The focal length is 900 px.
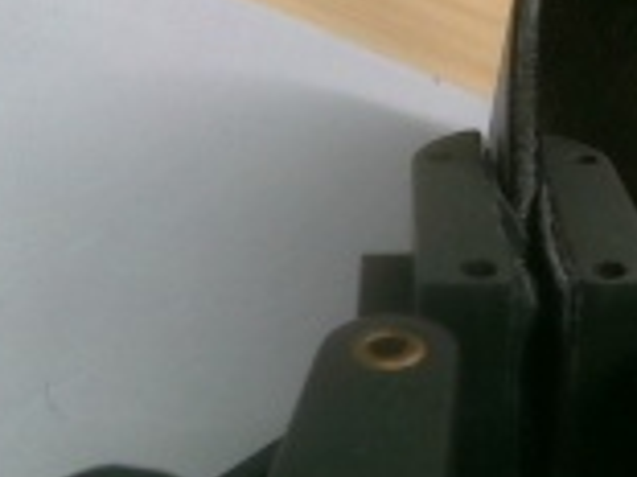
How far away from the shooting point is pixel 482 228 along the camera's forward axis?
0.09 meters

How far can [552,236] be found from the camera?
9.0 cm

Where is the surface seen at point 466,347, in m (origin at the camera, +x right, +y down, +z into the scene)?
(0.014, 0.010, 0.082)

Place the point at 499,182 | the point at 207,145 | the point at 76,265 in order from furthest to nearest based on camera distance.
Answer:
1. the point at 207,145
2. the point at 76,265
3. the point at 499,182

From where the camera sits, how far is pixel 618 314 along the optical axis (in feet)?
0.26

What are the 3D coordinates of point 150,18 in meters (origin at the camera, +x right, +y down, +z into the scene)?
(-0.038, -0.051, 0.206)

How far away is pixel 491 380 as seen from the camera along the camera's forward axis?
8.2cm

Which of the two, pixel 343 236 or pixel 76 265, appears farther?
pixel 343 236

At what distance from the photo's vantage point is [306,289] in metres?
0.21

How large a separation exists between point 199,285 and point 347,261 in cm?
4.2

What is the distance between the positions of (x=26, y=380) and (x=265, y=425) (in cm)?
5.0

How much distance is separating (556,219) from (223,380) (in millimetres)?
110

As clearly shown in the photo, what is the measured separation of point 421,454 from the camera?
0.205 ft

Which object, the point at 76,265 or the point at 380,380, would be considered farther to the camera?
the point at 76,265

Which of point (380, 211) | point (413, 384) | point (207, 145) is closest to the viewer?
point (413, 384)

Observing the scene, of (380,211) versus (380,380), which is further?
(380,211)

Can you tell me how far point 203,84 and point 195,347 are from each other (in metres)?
0.06

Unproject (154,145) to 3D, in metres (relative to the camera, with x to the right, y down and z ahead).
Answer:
(-0.035, -0.020, 0.196)

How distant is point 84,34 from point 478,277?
136 mm

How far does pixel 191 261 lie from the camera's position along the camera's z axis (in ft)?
0.63

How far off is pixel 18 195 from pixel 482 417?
119 mm

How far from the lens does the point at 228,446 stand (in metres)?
0.18

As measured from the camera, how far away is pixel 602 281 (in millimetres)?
79
